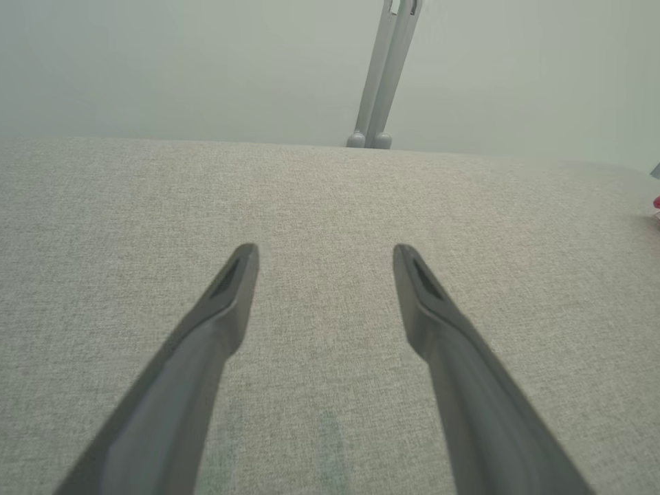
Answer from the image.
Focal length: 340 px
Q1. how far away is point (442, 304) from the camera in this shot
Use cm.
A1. 8.1 centimetres.

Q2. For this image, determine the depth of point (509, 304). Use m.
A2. 0.243 metres.

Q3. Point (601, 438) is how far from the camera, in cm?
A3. 18.9 centimetres.

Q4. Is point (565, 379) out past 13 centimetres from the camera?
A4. Yes.

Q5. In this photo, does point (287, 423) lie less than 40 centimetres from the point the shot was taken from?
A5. Yes.

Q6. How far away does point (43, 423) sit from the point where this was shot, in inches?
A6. 5.7 inches.

